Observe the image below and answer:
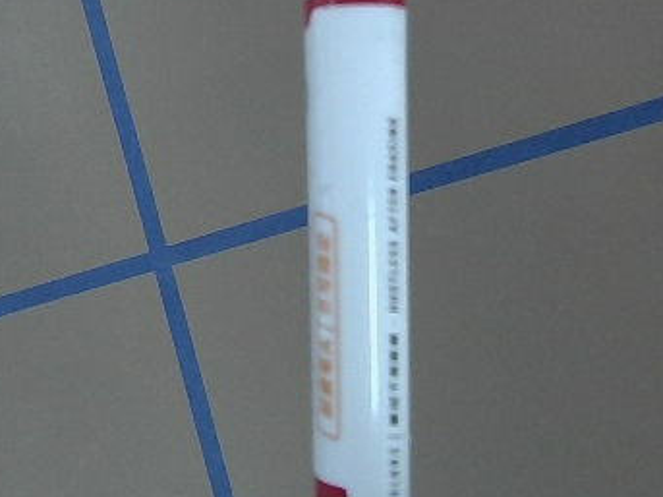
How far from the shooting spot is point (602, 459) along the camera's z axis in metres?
0.41

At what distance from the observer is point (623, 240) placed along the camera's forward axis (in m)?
0.40

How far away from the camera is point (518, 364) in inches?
16.42

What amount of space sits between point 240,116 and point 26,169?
125 millimetres

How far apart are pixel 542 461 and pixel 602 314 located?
2.84 inches

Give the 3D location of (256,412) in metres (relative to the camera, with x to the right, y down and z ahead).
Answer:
(-0.038, 0.081, 0.451)

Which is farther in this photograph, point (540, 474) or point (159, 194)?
point (159, 194)

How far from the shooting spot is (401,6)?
12.3cm

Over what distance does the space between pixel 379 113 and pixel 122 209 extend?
1.175 ft

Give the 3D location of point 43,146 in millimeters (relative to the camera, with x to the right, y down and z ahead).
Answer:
(-153, -54, 469)

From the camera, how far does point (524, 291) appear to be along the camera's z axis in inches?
16.28

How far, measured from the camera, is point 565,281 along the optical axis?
0.41 m

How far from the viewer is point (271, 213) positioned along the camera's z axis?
44.1 cm

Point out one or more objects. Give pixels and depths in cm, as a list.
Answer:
- red pen (358, 292): 12.5 cm

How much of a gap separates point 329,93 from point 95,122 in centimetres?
36.3

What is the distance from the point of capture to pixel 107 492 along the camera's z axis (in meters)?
0.47

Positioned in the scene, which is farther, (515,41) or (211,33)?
(211,33)
